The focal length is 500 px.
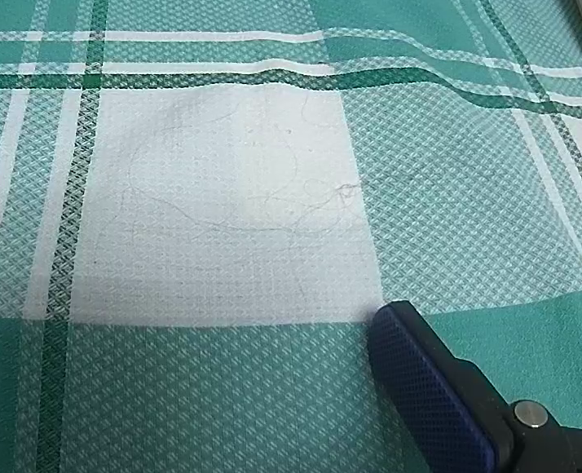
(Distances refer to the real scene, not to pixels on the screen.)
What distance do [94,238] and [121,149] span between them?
0.094 ft

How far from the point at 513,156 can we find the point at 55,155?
0.15 metres

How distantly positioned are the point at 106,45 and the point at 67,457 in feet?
0.42

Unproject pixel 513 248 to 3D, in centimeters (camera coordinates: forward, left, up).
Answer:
(14.4, -6.9, -0.6)

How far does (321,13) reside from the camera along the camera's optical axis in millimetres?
179

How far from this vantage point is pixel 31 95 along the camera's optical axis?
13.4 centimetres

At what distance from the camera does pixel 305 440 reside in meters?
0.11

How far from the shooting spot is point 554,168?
0.17 m

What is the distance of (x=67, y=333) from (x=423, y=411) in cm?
7.9

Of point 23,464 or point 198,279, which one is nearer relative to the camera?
point 23,464

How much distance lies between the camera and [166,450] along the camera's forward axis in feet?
0.33

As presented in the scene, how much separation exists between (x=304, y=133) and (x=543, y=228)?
0.09m

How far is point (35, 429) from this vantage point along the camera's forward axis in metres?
0.09

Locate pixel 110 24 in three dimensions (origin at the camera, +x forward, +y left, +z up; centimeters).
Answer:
(15.6, 6.1, 7.4)

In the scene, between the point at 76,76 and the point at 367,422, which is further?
the point at 76,76

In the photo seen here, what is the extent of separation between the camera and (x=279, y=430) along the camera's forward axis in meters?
0.11

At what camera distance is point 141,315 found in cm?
11.2

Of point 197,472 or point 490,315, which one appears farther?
point 490,315

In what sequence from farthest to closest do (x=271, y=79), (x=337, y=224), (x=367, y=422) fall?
(x=271, y=79) > (x=337, y=224) > (x=367, y=422)

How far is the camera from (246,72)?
0.16 metres

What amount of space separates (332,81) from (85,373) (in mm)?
117

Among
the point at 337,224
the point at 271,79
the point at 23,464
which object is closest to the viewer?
the point at 23,464

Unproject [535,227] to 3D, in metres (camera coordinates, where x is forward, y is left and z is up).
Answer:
(0.150, -0.080, 0.000)
